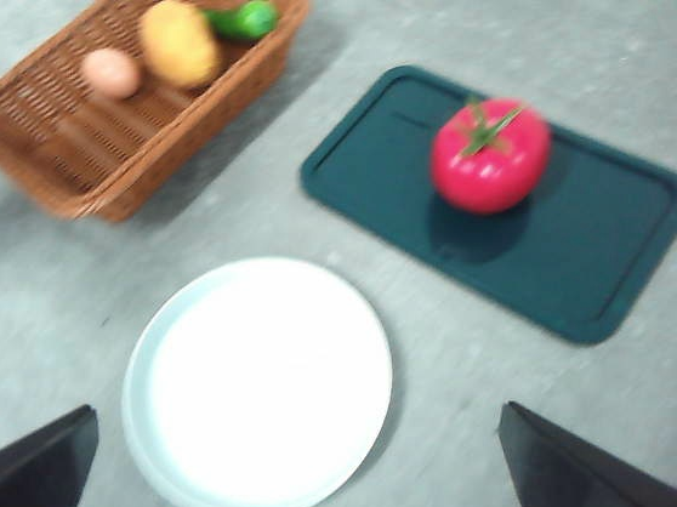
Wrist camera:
Prompt: Horizontally speaking, is the tomato at (491, 148) between the small green pepper at (246, 23) and the left edge of the image?
Response: no

Prompt: For a narrow frame that holds only half the photo, left or right, which half should go in so the tomato at (491, 148) is excluded?
Response: left

Prompt: Which direction in the camera image, right or left, would you advise sending the gripper so it ends up nearer the small green pepper at (246, 23)?
Response: left

